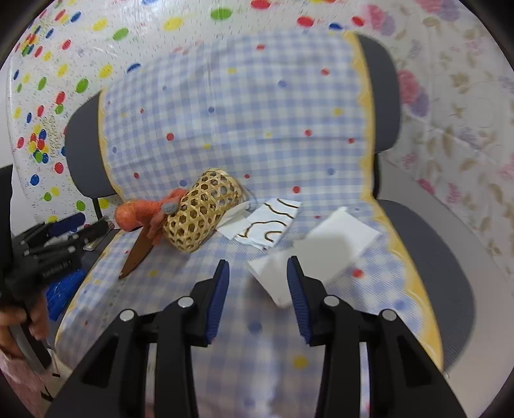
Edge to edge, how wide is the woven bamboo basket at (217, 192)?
2.7 inches
